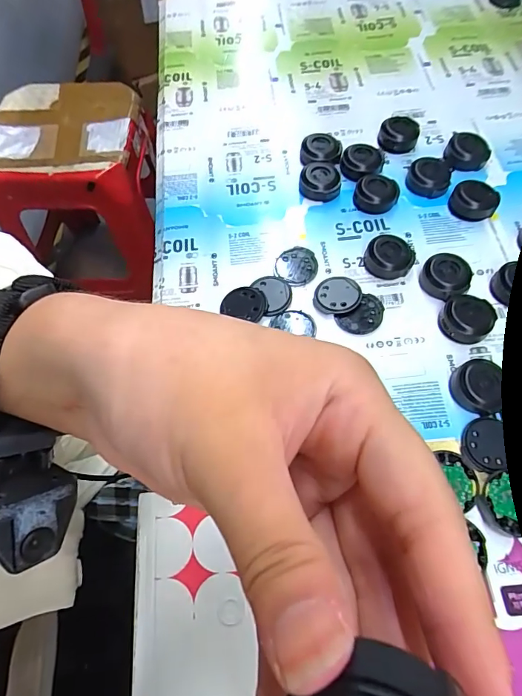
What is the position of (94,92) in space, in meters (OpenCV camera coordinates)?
(-0.339, -0.521, 0.898)

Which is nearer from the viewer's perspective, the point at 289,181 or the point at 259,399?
the point at 259,399

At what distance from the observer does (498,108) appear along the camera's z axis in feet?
1.189

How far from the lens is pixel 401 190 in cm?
31.9

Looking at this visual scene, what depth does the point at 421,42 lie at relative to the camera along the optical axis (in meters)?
0.409

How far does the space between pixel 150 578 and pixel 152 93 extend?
151.8cm

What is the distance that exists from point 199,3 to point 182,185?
0.250 meters

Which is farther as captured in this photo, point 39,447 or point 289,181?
point 289,181

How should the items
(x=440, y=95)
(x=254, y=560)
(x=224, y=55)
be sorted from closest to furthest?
(x=254, y=560) → (x=440, y=95) → (x=224, y=55)

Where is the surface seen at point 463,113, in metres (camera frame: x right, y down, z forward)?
(0.164, -0.191, 0.358)

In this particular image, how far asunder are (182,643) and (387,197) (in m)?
0.298

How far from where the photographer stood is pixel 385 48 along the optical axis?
1.344 feet

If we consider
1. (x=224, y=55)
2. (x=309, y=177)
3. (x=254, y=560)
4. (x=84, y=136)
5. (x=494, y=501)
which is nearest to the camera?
(x=254, y=560)

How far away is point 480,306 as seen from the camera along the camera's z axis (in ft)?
0.866

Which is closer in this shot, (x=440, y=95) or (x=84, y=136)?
(x=440, y=95)

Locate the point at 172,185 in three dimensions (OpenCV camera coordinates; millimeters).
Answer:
(-69, -127, 344)

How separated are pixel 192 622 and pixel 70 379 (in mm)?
151

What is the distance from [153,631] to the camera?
0.205m

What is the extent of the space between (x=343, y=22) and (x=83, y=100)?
26.94 inches

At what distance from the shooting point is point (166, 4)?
453 millimetres

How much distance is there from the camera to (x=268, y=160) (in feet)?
1.145

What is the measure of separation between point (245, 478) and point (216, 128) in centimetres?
34.8

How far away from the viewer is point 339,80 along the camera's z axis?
0.388m
